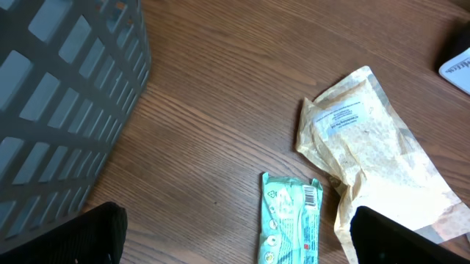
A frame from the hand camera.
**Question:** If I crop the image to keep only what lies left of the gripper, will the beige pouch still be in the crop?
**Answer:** no

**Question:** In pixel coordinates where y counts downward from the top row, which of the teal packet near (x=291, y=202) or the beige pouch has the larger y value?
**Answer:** the teal packet

